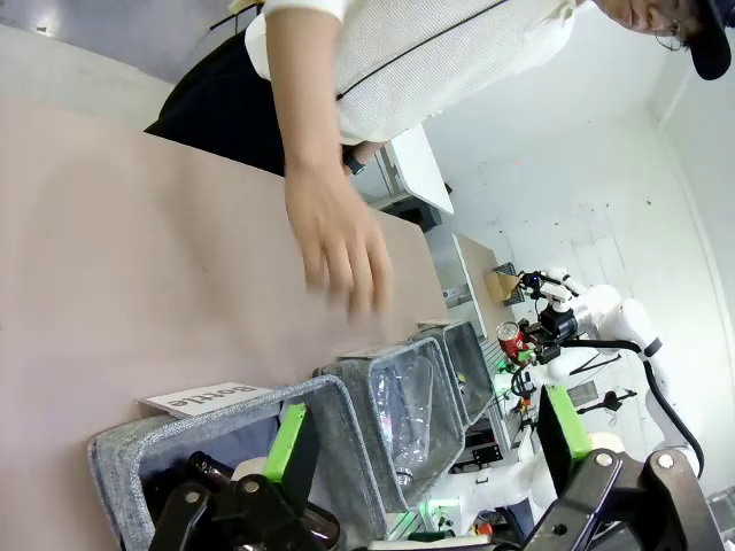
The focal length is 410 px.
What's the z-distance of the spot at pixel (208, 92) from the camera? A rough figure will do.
I'd estimate 24 inches.

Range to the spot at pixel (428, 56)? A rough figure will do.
I'd say 22 inches.

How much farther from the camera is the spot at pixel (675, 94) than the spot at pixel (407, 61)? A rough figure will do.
The gap is 71 inches.

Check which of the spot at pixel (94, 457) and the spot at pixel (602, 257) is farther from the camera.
That would be the spot at pixel (602, 257).

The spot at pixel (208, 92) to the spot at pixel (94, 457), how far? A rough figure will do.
~24 inches

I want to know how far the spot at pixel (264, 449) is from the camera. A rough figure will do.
Approximately 17 inches.

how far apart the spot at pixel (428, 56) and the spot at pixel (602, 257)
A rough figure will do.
It's about 131 inches.

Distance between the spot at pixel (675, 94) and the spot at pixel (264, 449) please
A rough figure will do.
About 141 inches, straight-line.

